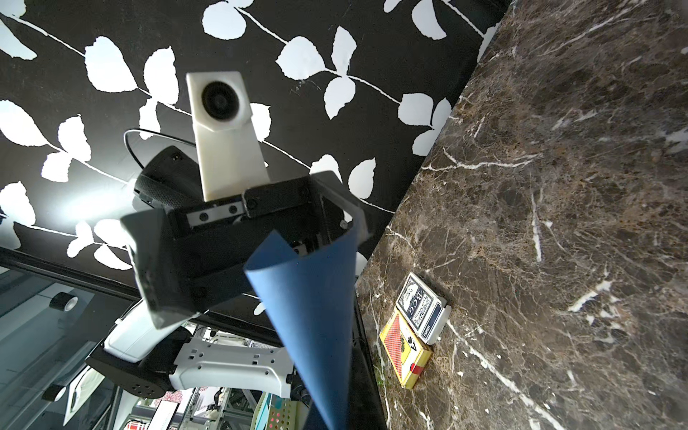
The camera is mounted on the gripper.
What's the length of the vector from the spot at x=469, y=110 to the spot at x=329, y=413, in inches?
22.3 in
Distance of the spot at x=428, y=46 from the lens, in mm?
550 mm
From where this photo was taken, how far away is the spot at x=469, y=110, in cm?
49.1 cm
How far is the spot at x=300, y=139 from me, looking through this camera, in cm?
59.9 cm
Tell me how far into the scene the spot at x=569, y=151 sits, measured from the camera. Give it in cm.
27.9 cm
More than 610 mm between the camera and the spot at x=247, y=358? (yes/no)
no
